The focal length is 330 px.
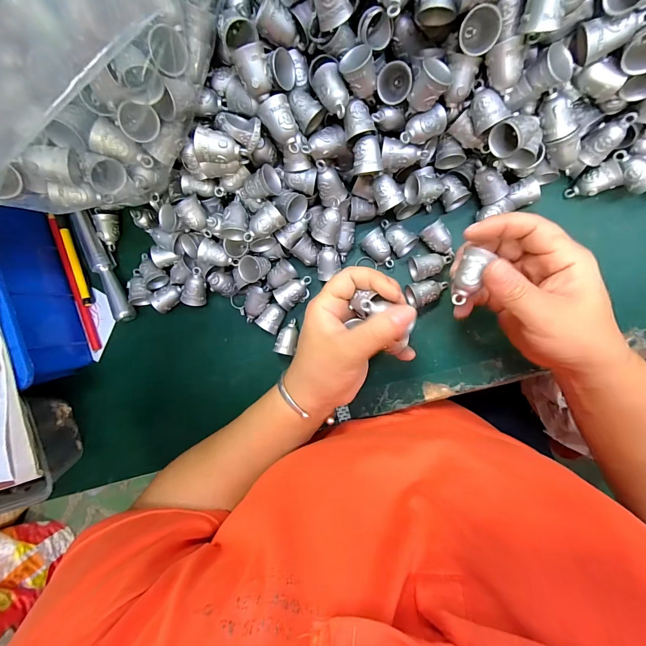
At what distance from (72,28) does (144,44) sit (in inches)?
1.69

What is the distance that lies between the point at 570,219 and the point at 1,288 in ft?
1.70

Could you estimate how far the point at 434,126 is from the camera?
0.825 feet

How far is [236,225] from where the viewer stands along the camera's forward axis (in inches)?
11.06

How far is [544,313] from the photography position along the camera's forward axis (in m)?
0.20

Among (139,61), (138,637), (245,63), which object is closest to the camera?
(138,637)

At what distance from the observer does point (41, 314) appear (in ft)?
1.14

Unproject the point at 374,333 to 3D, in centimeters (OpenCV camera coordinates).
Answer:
(3.4, 0.7, 21.3)

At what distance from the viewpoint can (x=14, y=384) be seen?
28.4 cm

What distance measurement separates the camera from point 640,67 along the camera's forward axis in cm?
21.8

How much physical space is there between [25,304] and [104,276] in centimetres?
7.4

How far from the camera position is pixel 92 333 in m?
0.36

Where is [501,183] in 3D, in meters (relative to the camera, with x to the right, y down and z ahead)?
(0.154, -0.120, 0.280)

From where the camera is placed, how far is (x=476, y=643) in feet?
0.42

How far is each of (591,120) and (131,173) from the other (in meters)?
0.36

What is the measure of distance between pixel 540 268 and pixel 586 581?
0.17 m

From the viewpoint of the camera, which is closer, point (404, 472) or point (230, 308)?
point (404, 472)

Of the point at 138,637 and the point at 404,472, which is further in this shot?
the point at 404,472

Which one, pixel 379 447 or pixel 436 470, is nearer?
pixel 436 470

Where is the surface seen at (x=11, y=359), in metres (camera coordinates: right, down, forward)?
(-0.272, 0.032, 0.285)

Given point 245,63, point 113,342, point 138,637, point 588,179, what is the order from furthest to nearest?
point 113,342 > point 588,179 > point 245,63 > point 138,637

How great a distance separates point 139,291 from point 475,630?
361 mm

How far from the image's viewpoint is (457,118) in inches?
10.03
